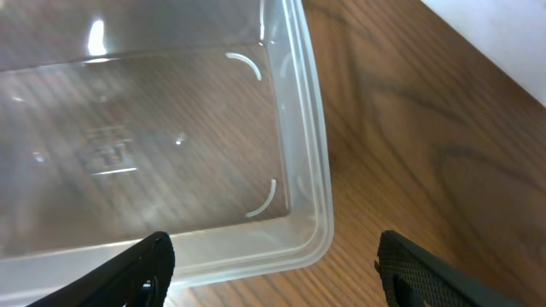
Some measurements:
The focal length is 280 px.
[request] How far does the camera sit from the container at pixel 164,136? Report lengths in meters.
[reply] 0.244
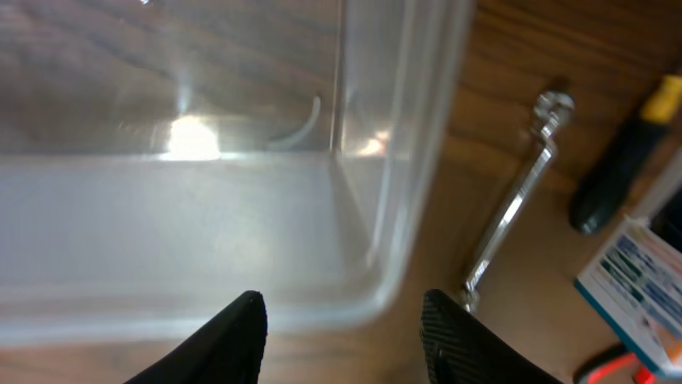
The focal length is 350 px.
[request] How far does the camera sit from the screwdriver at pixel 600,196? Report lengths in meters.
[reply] 0.208
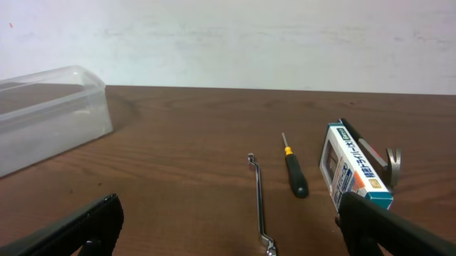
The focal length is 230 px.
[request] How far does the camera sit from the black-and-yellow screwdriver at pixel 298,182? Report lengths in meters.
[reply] 0.303
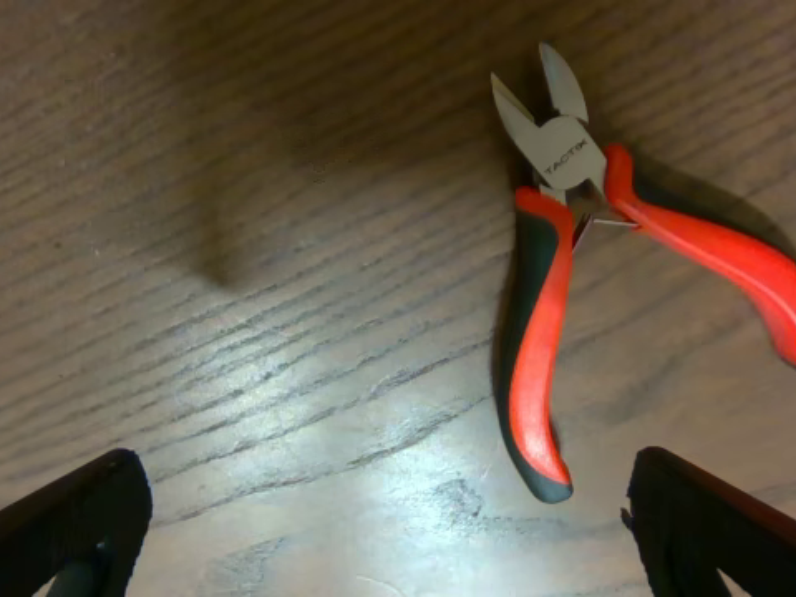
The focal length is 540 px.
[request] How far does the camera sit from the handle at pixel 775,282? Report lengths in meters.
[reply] 0.120
